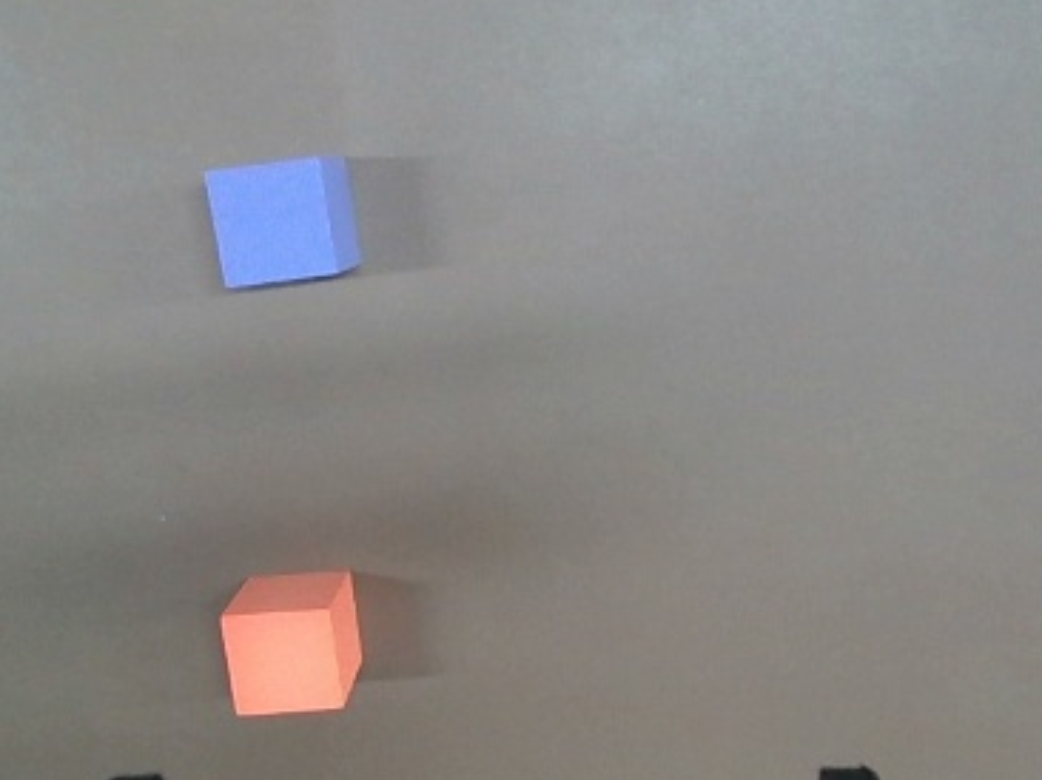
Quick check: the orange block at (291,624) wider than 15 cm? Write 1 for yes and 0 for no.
0

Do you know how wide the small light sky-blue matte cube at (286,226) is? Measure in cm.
7.0 cm

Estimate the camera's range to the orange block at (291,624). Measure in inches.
24.1 in

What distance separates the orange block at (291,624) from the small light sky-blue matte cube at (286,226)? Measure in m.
0.220 m

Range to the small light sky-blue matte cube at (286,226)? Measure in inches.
22.1 in

